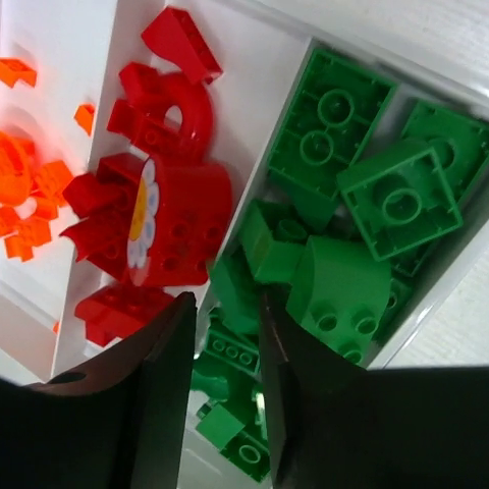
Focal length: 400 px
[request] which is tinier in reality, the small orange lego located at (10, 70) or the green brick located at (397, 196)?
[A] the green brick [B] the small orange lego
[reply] B
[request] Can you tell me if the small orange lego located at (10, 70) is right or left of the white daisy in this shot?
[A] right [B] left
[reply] B
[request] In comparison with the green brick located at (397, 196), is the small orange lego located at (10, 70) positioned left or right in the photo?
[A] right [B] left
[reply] B
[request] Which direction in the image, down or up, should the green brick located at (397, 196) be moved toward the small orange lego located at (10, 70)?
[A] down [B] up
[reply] B
